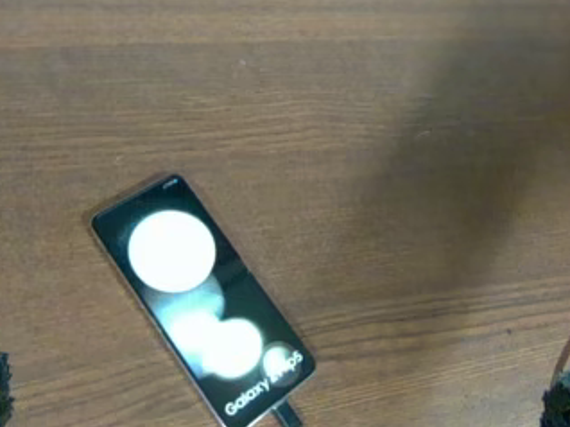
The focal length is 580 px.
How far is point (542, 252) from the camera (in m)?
0.475
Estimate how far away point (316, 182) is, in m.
0.446
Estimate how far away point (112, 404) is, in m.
0.339
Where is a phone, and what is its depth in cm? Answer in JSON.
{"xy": [219, 320], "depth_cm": 37.4}
